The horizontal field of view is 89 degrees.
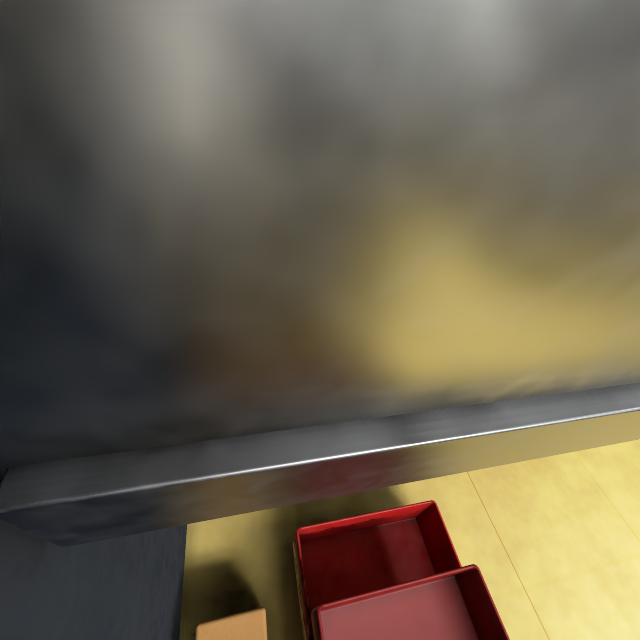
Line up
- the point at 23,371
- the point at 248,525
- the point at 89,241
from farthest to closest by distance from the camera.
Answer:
the point at 248,525
the point at 23,371
the point at 89,241

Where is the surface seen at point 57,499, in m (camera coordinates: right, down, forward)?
(-0.238, 0.163, 0.293)

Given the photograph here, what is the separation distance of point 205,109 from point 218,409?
24.8 cm

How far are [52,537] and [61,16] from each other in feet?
1.52

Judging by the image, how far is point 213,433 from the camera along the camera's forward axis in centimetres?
33.8

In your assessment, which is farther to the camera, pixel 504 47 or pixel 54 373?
pixel 54 373

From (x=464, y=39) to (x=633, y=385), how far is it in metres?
0.57

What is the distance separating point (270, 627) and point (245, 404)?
1125mm

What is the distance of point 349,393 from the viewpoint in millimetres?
335

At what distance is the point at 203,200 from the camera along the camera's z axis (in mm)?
163

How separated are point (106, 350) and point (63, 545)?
0.32 m

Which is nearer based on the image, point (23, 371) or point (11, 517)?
point (23, 371)

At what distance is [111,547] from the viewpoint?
0.55 m

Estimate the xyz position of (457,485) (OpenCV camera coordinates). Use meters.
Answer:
(0.590, 0.711, 1.385)

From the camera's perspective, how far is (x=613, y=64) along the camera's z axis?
0.511ft

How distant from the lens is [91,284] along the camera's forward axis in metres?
0.18

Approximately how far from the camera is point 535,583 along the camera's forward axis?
1.17 m

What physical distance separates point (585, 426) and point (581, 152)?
0.43m

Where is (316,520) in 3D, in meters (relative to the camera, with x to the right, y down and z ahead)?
(-0.013, 0.763, 1.227)

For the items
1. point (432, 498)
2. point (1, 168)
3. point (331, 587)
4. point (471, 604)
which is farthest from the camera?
point (432, 498)

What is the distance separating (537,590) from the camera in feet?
3.81

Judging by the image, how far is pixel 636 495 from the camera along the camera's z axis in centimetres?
145.3

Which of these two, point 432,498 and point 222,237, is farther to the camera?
point 432,498
